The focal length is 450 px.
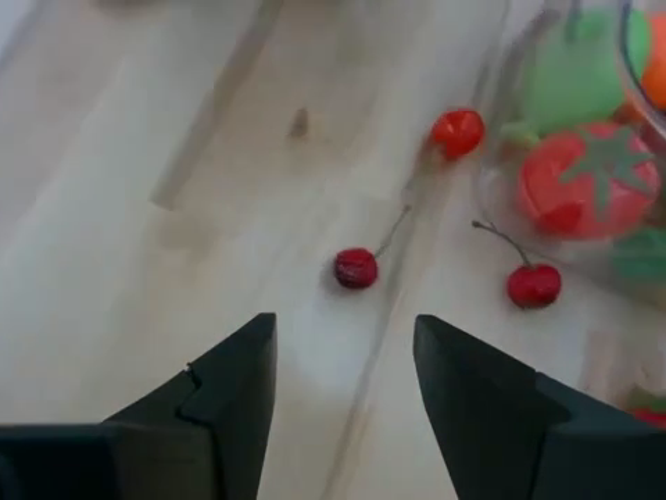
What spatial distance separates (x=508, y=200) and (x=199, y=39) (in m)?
0.181

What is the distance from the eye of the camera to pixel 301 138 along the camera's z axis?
225 millimetres

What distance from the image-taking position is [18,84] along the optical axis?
0.202 metres

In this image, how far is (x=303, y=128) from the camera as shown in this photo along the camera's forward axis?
227 mm

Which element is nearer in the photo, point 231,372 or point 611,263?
point 231,372

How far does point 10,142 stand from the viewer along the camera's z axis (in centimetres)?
19.4

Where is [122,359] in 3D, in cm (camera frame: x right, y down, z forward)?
(-8.8, 4.5, 18.1)

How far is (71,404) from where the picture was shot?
0.172 metres

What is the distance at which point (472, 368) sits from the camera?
7.8cm

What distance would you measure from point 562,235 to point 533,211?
0.057 feet

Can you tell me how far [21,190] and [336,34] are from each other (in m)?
0.177

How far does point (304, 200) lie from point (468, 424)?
152mm

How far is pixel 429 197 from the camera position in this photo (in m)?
0.231

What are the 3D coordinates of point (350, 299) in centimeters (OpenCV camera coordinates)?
(0.8, 2.3, 20.8)

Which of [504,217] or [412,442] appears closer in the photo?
[412,442]

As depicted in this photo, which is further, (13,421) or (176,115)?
(176,115)

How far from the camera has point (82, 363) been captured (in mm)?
177

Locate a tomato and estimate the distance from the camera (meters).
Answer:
(587, 177), 0.199 meters
